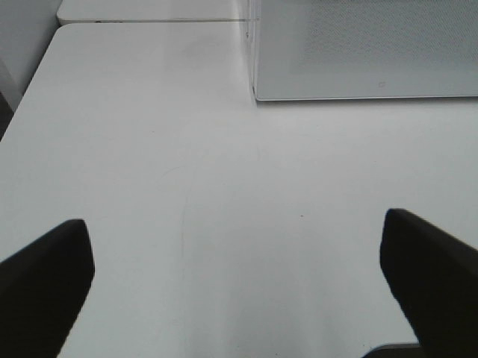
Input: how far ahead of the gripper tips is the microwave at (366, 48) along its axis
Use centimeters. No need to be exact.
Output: Around 41 centimeters forward.
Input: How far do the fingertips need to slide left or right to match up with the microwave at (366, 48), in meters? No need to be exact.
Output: Just about 0.18 meters right.
